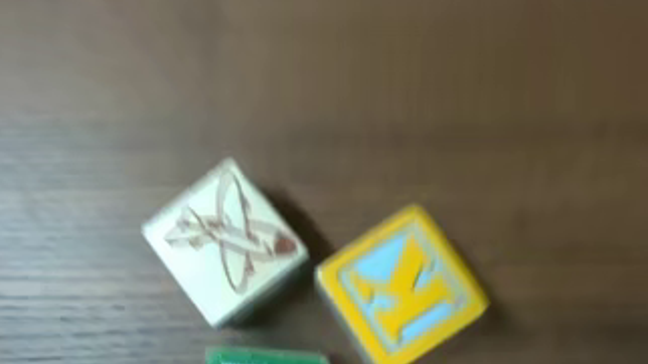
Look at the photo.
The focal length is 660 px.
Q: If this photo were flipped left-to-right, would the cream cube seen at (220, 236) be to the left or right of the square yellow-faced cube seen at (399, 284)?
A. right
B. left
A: A. right
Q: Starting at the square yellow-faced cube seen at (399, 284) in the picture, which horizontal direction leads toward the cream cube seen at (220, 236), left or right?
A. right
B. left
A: B. left
